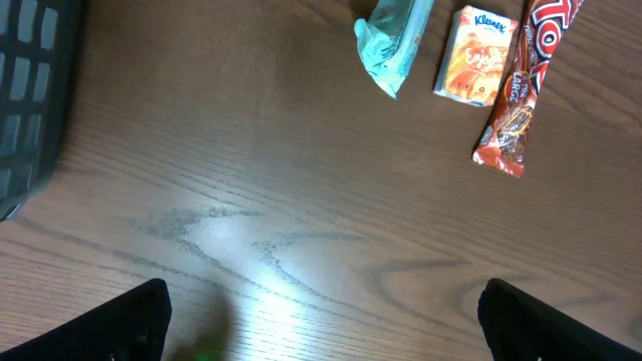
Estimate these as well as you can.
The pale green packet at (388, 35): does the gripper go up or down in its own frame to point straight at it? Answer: For pointing at the pale green packet at (388, 35), the required vertical shift in the gripper frame is up.
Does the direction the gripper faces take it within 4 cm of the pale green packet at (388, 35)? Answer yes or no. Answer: no
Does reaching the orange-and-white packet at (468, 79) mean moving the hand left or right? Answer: From what I can see, right.
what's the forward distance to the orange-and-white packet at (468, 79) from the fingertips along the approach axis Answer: Roughly 0.222 m ahead of the tips.
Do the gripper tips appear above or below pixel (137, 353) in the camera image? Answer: The gripper tips appear above pixel (137, 353) in the camera image.
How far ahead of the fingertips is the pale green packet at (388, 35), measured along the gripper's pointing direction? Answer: Estimated 0.218 m.
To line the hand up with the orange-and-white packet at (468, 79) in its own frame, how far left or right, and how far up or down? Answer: Move the gripper 0.126 m right and 0.027 m up.
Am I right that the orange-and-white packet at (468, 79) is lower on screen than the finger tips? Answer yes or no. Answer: No.
